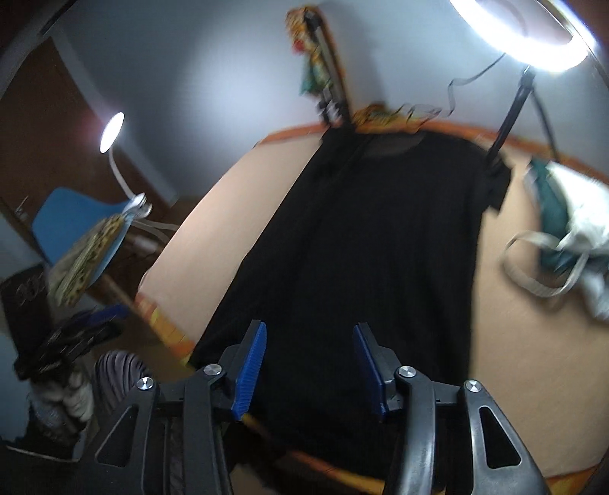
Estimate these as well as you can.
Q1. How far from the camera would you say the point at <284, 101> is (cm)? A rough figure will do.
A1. About 58 cm from the camera.

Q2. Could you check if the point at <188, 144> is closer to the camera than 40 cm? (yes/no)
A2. no

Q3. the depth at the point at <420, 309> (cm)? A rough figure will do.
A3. The depth is 21 cm.

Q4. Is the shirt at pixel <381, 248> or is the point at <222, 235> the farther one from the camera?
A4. The farther one is the point at <222, 235>.

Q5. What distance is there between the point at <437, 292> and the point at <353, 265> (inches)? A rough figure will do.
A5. The distance is about 4 in.

